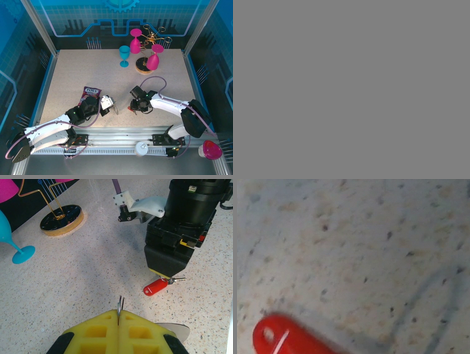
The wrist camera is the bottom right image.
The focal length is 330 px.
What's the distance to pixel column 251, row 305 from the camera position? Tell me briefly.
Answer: 126 mm from the camera.
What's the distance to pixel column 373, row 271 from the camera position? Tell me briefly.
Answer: Maybe 111 mm.
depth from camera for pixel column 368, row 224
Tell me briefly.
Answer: Somewhere near 110 mm.
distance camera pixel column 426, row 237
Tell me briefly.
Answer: It's about 105 mm away.
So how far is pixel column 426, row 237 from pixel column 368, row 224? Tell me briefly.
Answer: I get 19 mm.
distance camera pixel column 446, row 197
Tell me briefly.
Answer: Estimated at 102 mm.
